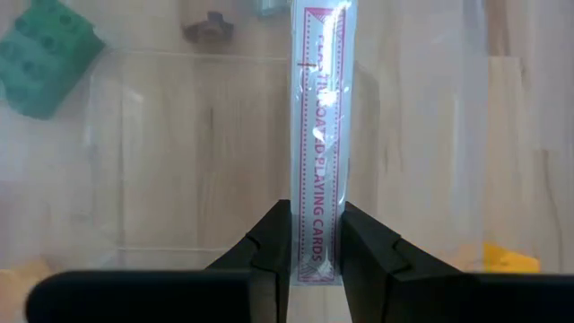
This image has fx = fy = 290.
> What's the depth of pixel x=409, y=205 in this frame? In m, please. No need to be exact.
0.18m.
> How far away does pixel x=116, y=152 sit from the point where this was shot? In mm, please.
174mm.
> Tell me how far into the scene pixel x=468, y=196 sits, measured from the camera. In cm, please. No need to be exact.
19cm.
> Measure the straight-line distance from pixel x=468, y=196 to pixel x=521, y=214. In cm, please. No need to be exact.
4cm.
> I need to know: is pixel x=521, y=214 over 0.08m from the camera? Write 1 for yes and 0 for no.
1
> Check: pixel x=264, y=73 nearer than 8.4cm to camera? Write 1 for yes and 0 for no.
0
